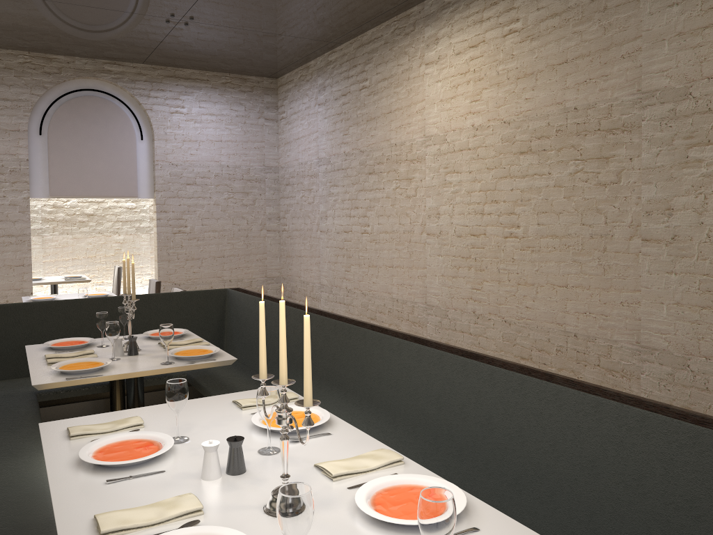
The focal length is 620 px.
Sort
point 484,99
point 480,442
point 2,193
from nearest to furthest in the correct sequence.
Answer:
1. point 480,442
2. point 484,99
3. point 2,193

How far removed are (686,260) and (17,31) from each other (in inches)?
294

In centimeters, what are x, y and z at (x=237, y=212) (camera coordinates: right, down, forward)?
(-186, -46, 965)

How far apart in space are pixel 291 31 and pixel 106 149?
3.29m

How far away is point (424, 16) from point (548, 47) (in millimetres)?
1850

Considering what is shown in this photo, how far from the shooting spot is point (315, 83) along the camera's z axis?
8.75 metres

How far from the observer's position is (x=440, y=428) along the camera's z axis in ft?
8.96

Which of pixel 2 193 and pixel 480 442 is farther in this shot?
pixel 2 193

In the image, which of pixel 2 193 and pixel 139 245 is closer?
pixel 2 193

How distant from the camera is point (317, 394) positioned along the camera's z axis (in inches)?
149

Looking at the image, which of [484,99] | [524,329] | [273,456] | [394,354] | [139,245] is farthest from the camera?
[139,245]

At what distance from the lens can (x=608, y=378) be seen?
15.1 ft

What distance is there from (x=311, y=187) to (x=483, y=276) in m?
3.83

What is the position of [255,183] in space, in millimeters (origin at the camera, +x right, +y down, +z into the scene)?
(-1606, -920, 9779)

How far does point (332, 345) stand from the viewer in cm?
365

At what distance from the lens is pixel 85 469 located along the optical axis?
6.86 ft

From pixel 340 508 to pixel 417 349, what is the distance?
1203 mm

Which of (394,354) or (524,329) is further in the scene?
(524,329)

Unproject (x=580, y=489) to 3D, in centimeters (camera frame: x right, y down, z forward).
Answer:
(75, 83, 207)

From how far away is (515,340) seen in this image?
544cm

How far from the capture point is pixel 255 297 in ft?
15.7

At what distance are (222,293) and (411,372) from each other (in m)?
2.82

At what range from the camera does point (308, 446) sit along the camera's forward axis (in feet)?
7.44
